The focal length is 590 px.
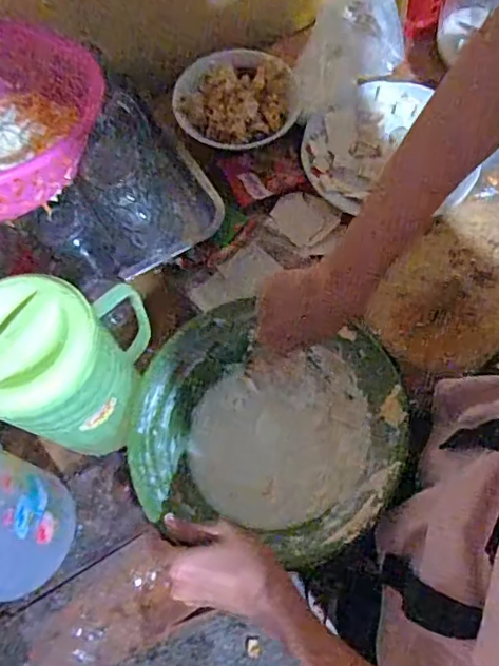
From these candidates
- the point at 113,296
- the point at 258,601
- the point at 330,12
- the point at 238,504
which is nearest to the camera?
the point at 258,601

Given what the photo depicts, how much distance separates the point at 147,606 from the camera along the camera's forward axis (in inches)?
21.98

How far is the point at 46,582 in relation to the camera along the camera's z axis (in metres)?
0.58

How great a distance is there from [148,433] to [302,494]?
16.2 centimetres

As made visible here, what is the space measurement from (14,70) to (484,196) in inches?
22.66

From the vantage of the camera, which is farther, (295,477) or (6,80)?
(6,80)

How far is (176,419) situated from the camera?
0.60m

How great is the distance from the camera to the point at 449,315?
628 mm

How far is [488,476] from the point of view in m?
0.38

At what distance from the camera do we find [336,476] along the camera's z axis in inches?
23.03

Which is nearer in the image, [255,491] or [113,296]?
[113,296]

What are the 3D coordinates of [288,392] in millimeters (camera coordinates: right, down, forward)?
(42, 61, 608)

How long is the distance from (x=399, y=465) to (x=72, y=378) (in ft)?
0.91

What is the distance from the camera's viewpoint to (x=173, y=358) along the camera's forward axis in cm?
57.6

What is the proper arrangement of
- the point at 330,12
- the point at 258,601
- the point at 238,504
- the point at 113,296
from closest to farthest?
the point at 258,601, the point at 113,296, the point at 238,504, the point at 330,12

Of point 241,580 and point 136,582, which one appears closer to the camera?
point 241,580

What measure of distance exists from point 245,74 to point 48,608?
0.62 meters

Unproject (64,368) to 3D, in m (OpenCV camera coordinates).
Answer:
(-0.135, 0.025, 0.453)

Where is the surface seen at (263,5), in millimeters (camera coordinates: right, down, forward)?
(21, -480, 836)

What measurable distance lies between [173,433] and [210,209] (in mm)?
266

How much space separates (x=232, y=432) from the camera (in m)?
0.60

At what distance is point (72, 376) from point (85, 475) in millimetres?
198

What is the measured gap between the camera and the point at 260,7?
2.751ft
